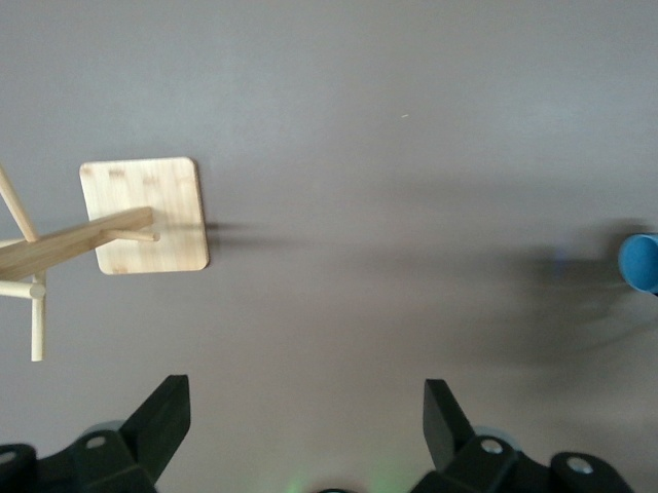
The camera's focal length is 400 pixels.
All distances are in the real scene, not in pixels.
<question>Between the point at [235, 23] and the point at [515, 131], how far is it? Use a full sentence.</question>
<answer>The point at [515, 131] and the point at [235, 23] sit about 0.395 m from each other.</answer>
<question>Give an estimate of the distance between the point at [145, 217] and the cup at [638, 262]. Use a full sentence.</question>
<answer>The point at [145, 217] and the cup at [638, 262] are 0.686 m apart.</answer>
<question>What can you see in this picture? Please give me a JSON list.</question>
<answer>["wooden stand with pegs", "blue cup", "black gripper fingers", "grey surface"]</answer>
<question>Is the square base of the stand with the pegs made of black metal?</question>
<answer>No, it's light wood.</answer>
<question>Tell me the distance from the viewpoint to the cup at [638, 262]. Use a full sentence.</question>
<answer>The distance from the camera to the cup at [638, 262] comes out to 0.551 m.</answer>
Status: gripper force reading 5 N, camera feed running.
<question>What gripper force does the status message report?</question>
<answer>5 N</answer>
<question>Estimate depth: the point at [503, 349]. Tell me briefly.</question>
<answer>The point at [503, 349] sits 0.617 m from the camera.</answer>
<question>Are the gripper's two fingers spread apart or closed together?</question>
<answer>The two fingers are spread apart.</answer>
